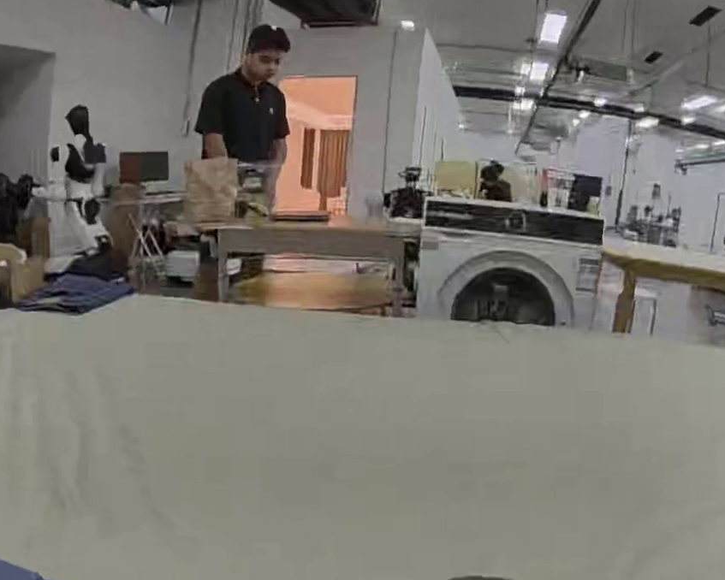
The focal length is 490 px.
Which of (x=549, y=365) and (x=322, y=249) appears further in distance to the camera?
(x=322, y=249)

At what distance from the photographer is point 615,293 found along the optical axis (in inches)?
58.34

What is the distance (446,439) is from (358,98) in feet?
21.027

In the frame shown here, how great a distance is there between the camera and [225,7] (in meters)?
5.765

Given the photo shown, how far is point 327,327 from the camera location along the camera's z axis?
1065 millimetres

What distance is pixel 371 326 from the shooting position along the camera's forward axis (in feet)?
3.541

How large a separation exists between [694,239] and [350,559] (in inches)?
311.08

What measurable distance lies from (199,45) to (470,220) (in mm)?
5970

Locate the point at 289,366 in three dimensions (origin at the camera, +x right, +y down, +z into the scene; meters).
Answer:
(-0.123, 0.124, 0.808)

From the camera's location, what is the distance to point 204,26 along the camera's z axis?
230.79 inches

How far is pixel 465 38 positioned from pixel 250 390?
8.926m

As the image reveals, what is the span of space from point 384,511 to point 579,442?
28.5 cm

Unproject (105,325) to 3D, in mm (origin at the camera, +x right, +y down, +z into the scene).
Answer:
(-583, 59, 1021)

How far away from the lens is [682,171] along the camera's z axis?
661.9cm

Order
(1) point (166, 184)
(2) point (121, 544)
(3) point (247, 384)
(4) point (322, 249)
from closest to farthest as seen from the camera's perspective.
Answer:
(2) point (121, 544)
(3) point (247, 384)
(4) point (322, 249)
(1) point (166, 184)

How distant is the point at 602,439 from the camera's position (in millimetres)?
553

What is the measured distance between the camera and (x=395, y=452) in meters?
0.536

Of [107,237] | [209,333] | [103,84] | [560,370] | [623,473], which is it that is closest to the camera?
[623,473]

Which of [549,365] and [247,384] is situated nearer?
[247,384]

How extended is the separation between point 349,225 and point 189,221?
608 millimetres

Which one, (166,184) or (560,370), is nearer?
(560,370)

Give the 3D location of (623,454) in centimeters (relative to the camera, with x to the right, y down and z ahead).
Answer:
(31.7, 19.9, 51.2)

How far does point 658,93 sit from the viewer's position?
7.012 meters
